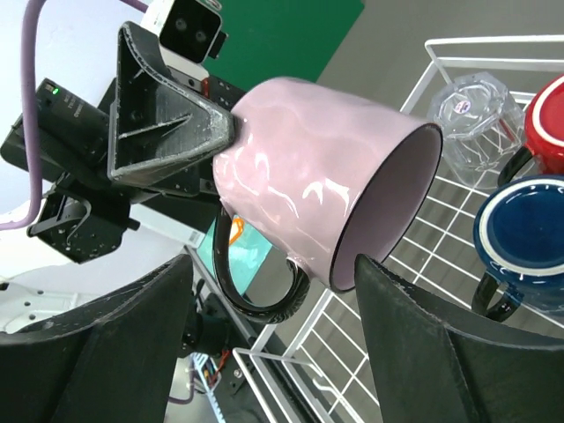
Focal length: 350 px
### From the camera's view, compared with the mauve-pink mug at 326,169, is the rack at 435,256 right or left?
right

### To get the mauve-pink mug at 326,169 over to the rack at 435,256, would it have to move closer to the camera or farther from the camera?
farther

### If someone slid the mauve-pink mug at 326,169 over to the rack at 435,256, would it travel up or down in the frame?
down

